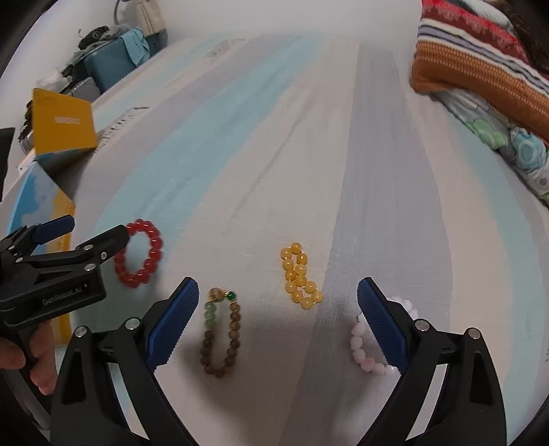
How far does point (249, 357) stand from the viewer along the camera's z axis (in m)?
0.140

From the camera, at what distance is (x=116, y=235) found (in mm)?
116

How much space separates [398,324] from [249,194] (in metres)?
0.191

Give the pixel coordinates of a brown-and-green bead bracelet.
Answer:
(221, 332)

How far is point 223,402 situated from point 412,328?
0.491 feet

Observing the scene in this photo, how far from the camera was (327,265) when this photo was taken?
18.1 centimetres

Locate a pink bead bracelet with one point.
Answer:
(369, 349)

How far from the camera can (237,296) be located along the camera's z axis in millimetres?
167

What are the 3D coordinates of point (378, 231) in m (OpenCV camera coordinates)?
(0.100, 0.008, 0.200)

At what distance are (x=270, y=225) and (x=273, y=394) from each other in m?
0.153

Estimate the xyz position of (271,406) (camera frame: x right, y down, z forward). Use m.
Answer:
(-0.006, 0.141, 0.119)

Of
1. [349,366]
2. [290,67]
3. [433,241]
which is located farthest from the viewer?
[290,67]

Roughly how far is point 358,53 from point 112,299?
92.9 cm

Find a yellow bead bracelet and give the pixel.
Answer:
[300,276]

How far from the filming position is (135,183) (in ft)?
0.793

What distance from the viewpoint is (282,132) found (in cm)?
29.2

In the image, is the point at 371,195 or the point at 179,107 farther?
the point at 179,107

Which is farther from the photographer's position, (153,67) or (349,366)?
(153,67)

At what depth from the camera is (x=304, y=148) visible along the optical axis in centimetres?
27.1

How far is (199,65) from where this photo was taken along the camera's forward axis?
0.542 meters
